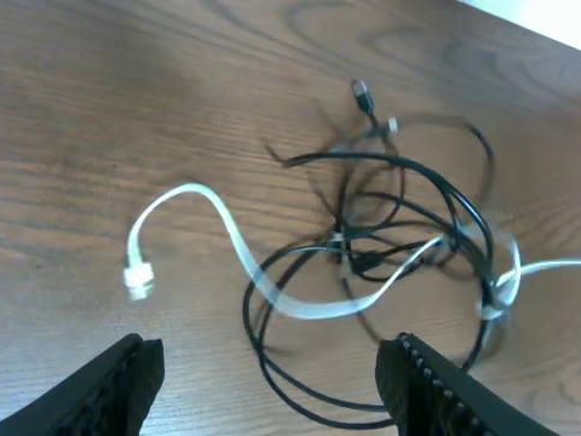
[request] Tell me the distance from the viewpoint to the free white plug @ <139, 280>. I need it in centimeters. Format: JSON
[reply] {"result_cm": 30.1}
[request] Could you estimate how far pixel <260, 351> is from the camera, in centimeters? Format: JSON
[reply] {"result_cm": 34.2}
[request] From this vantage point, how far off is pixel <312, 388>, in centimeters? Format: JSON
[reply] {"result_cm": 36.1}
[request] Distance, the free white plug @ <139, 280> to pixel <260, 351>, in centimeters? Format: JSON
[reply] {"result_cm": 12.1}
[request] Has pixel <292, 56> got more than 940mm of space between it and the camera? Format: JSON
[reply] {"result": false}
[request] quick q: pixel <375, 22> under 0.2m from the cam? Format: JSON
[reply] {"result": false}
